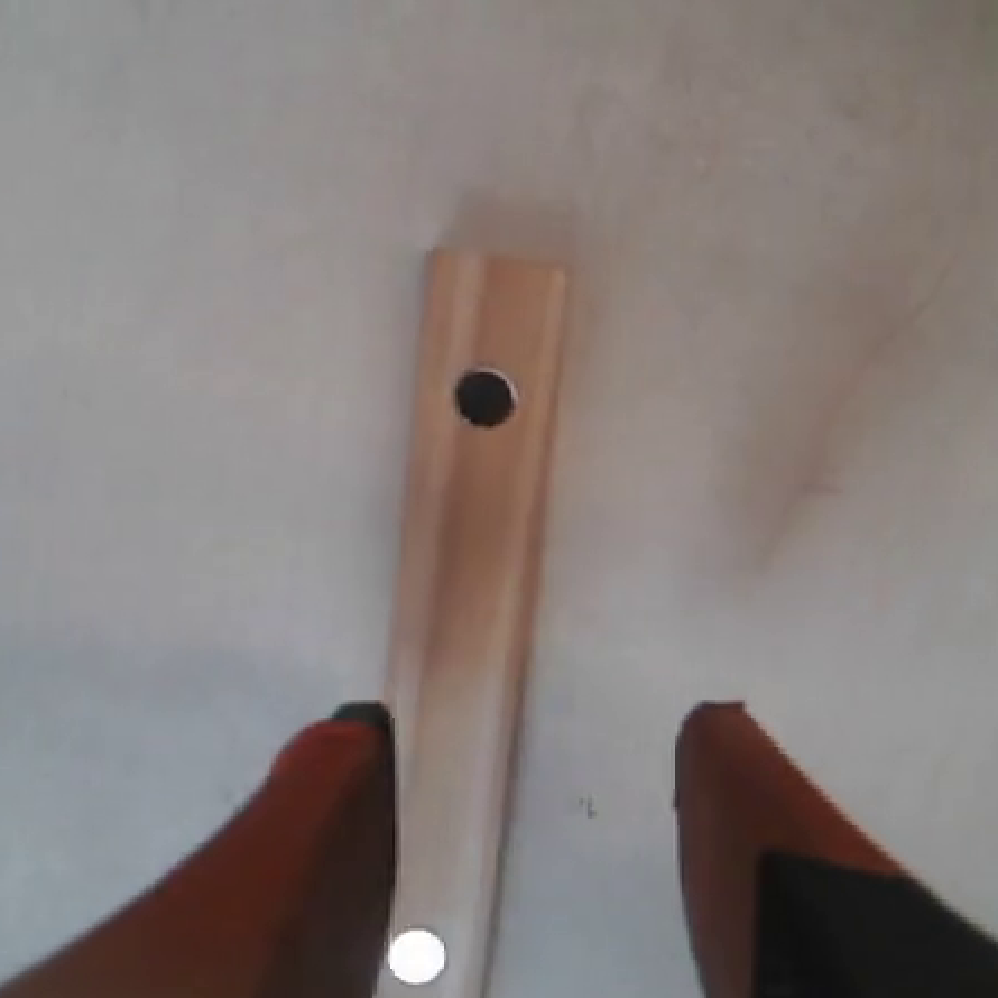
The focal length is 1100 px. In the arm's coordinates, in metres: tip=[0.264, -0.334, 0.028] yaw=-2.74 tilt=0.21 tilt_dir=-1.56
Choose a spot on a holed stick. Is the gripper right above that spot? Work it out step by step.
Holed stick: at (481, 541)
Going straight down, the gripper lands at: (526, 681)
Offset right in the picture ≈ -0.005 m
Offset up in the picture ≈ 0.021 m
Picture right, in the arm's axes = (cos(yaw), sin(yaw)) = (cos(-2.74), sin(-2.74)) = (-0.920, -0.391)
Picture up, in the arm's axes = (-sin(yaw), cos(yaw)) = (0.391, -0.920)
Move = offset right * picture right + offset up * picture up = -0.005 * (-0.920, -0.391) + 0.021 * (0.391, -0.920) = (0.013, -0.017) m
Target = tip + move = (0.264, -0.334) + (0.013, -0.017) = (0.277, -0.351) m
Length of the move = sqrt(0.013^2 + (-0.017)^2) = 0.021 m
Lined up (within 0.02 m)? 0.021 >= 0.02, so no
